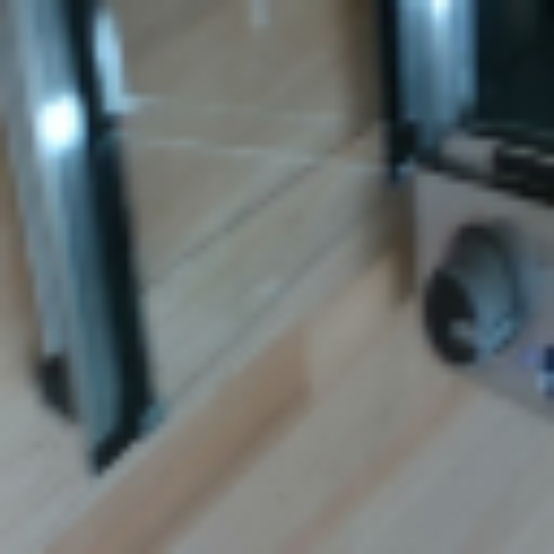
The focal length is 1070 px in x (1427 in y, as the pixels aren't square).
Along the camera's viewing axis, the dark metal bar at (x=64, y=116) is 318 mm out.
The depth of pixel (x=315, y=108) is 442 mm.
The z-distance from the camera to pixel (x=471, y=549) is 573 mm.
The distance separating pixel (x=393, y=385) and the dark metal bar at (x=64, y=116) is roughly 234 mm.
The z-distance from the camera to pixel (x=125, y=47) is 372 mm.
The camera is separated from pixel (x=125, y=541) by 406 mm.
